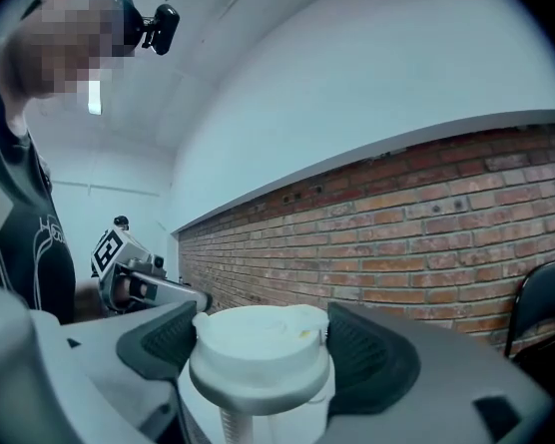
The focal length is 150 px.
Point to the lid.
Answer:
(262,351)

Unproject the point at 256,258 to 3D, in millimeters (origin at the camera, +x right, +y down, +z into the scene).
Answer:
(-134, 234, 925)

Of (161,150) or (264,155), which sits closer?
(264,155)

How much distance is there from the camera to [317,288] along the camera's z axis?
25.22 inches

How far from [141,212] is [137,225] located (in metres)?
0.242

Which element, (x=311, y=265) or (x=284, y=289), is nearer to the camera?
(x=311, y=265)

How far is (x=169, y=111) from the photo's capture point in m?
1.549

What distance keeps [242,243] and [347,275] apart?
71.5 centimetres

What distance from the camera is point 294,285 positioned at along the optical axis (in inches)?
28.32

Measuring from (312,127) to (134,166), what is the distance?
2916 mm

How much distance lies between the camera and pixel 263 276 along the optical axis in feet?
2.855

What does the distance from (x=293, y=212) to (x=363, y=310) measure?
71.2 centimetres

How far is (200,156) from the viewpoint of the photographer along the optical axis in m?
1.399

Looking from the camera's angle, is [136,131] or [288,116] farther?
[136,131]

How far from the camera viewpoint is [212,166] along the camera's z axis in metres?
1.161

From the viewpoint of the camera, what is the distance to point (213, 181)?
3.667 ft

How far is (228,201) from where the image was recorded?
3.077 feet

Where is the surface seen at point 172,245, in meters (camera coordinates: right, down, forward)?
(-1.781, 0.403, 2.178)
